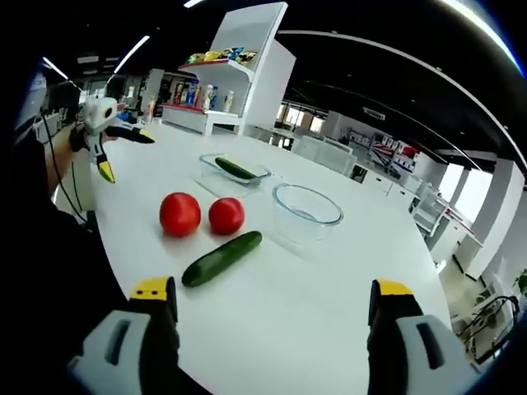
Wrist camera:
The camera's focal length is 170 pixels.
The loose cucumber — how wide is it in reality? 3 centimetres
